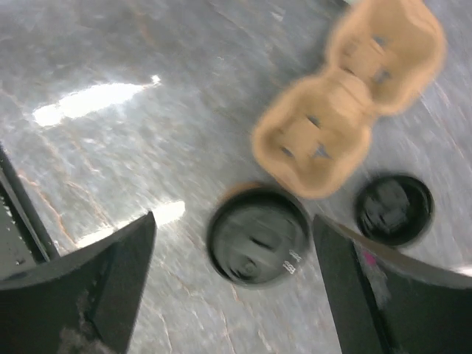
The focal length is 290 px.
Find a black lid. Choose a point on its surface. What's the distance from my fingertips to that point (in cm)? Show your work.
Where the fingertips would meet: pixel (230, 218), depth ≈ 14.9 cm
Black lid: pixel (394, 206), depth ≈ 34.1 cm
Ahead = object depth - fingertip depth = 34.1 - 14.9 = 19.2 cm
Right of the fingertips ≈ 19.2 cm
Down from the fingertips ≈ 1.4 cm
Distance = √(ahead² + right² + down²) = √(19.2² + 19.2² + 1.4²) = 27.2 cm
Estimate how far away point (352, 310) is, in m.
0.094
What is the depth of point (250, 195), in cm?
22.9
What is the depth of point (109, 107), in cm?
29.9
